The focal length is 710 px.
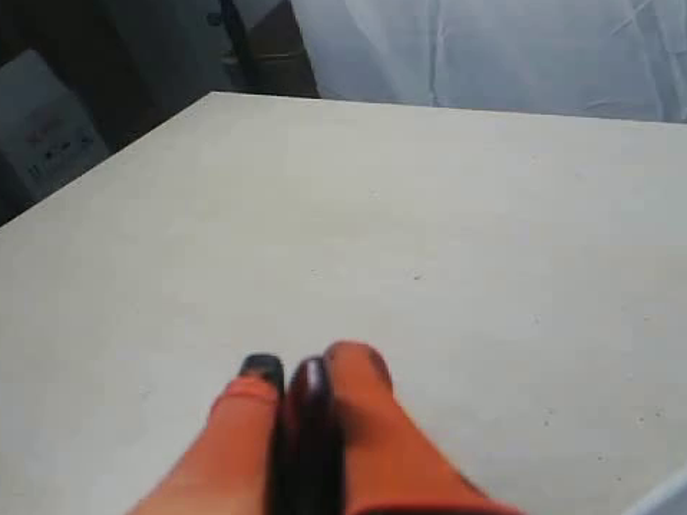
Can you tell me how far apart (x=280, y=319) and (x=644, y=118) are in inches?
17.81

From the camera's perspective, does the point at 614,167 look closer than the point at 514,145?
Yes

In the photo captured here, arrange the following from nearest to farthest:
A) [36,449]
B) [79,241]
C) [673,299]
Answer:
[673,299]
[36,449]
[79,241]

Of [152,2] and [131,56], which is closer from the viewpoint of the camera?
[152,2]

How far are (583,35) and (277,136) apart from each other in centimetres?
32.8

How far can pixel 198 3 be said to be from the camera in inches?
60.93

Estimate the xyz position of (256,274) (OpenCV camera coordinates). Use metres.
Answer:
(-0.069, 0.014, 0.558)

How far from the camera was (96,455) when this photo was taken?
1.451ft

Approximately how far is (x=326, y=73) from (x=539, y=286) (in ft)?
1.901

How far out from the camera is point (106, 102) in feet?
5.819

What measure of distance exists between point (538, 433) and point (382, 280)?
16.9 cm

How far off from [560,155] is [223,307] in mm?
294

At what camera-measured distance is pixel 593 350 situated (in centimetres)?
40.6

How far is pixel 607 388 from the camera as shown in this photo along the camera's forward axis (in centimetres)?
38.4

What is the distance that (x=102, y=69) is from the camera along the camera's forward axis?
69.71 inches

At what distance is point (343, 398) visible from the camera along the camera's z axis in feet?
0.330

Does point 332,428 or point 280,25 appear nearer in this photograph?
point 332,428

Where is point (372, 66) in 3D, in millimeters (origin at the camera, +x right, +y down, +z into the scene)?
(37, -245, 900)

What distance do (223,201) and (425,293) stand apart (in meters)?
0.270

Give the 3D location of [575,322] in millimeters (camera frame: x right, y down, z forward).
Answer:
(135, 37, 427)

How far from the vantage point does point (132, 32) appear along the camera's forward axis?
1780mm

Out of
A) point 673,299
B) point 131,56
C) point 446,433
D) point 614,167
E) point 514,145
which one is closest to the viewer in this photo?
point 446,433

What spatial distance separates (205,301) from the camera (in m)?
0.546
